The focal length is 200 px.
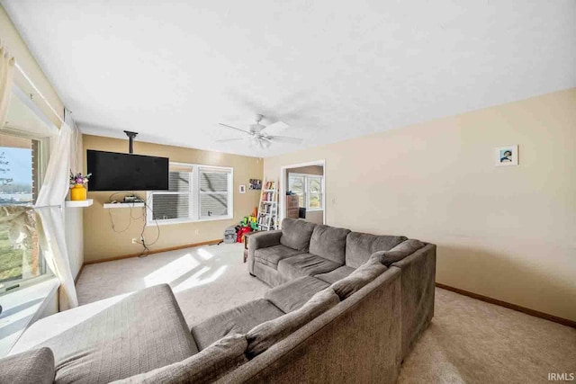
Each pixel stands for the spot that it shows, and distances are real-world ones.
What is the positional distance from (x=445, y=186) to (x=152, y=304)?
11.5 ft

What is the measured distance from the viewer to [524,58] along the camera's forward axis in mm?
1544

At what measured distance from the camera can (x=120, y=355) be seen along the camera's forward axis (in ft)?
3.30

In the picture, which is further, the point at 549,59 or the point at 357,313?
the point at 549,59

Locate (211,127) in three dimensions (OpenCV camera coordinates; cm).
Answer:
(-122, -103, 315)

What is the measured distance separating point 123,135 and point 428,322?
5289 millimetres

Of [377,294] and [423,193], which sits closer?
[377,294]

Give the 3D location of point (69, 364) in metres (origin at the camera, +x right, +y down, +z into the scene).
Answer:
(-1.05, 0.83, 0.95)

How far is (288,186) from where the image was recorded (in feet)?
19.4

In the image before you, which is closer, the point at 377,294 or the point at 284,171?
the point at 377,294

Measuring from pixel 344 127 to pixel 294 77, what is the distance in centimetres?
160

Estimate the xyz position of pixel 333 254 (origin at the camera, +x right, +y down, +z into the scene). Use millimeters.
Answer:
(601, 822, 2631)

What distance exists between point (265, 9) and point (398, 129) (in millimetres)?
2780

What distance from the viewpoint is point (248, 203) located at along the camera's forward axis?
5719 millimetres

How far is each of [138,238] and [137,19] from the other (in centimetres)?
410

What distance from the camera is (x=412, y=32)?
1.31 metres

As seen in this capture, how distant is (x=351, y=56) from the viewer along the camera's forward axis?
5.01 ft

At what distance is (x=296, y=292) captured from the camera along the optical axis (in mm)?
1784

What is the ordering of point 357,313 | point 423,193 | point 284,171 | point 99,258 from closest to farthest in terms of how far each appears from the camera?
point 357,313
point 423,193
point 99,258
point 284,171

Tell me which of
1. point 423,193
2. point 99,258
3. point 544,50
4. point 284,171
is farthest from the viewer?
point 284,171

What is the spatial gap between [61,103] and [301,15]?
9.62 feet

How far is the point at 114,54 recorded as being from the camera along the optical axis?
1512 mm

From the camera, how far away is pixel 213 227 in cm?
504
